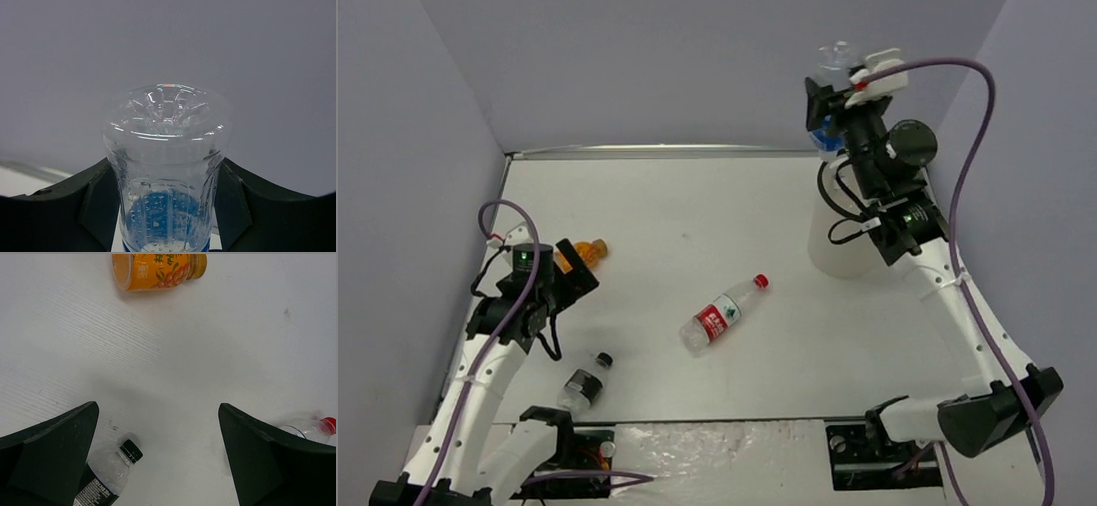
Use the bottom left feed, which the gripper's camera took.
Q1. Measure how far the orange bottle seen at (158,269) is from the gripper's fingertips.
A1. Approx. 16.4 centimeters.

